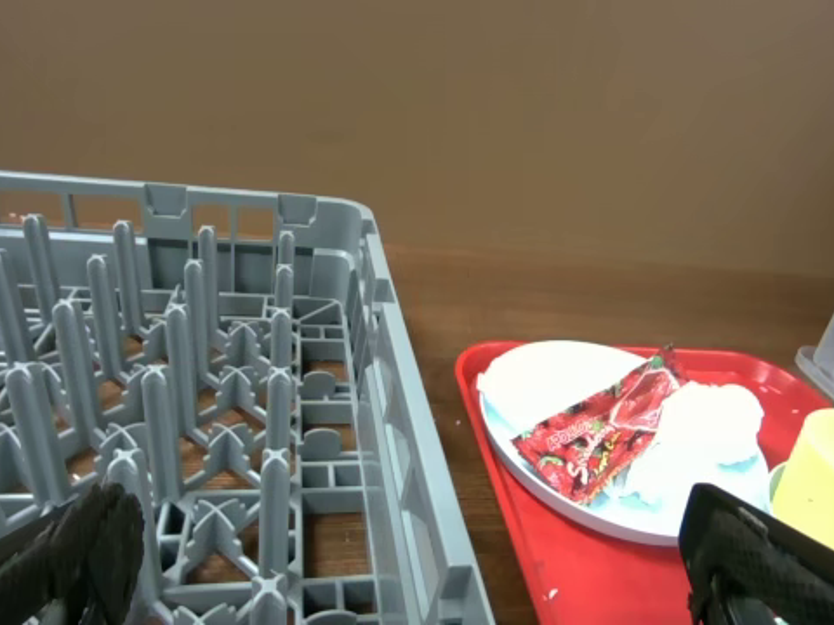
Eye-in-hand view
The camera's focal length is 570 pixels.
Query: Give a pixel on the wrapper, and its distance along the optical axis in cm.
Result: column 603, row 426, 34.6 centimeters
